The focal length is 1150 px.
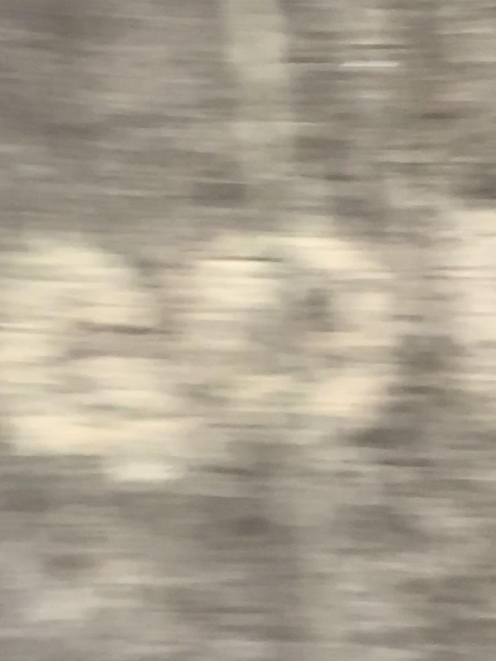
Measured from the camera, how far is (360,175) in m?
1.99

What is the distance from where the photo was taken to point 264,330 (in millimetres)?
1990

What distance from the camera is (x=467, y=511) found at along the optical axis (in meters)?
1.94

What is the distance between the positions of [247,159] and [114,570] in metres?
0.75

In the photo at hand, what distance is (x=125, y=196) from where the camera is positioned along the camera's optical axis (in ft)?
6.67

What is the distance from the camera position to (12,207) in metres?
2.06

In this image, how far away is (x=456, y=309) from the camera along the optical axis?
1.96 meters

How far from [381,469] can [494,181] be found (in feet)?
1.75

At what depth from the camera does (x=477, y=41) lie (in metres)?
1.98

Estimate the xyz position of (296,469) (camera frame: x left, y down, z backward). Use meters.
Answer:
(-0.08, 0.24, -1.97)

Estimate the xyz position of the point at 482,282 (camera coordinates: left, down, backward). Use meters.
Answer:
(-0.40, -0.08, -1.96)

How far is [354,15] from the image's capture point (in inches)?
78.9

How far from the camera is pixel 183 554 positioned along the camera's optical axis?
199 centimetres

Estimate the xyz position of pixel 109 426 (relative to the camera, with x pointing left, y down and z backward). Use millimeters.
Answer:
(242, 169, -2016)
